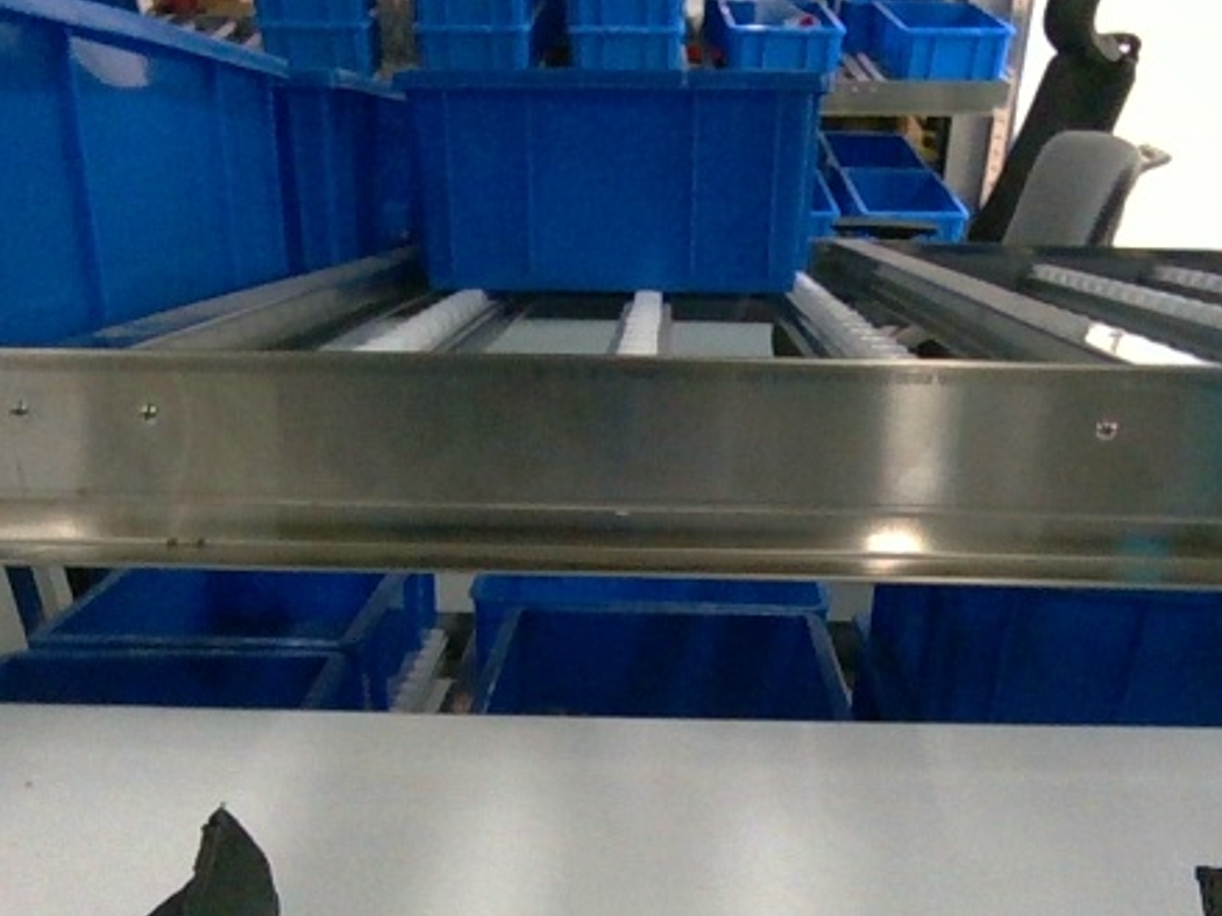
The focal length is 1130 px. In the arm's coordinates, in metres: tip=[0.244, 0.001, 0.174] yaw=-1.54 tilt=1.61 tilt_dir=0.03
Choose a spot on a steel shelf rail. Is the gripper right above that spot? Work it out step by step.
Steel shelf rail: at (624, 469)
Where the gripper would land: below the picture
Offset right in the picture: about -0.016 m
Offset up in the picture: about 0.395 m
Picture right, in the arm's axes = (cos(yaw), sin(yaw)) = (cos(-1.54), sin(-1.54)) = (0.031, -1.000)
Picture up, in the arm's axes = (-sin(yaw), cos(yaw)) = (1.000, 0.031)
Move = offset right * picture right + offset up * picture up = -0.016 * (0.031, -1.000) + 0.395 * (1.000, 0.031) = (0.395, 0.028) m
Goal = tip + move = (0.244, 0.001) + (0.395, 0.028) = (0.639, 0.029) m
Length of the move = sqrt(0.395^2 + 0.028^2) = 0.396 m
Lined up (within 0.02 m)? 0.396 >= 0.02, so no
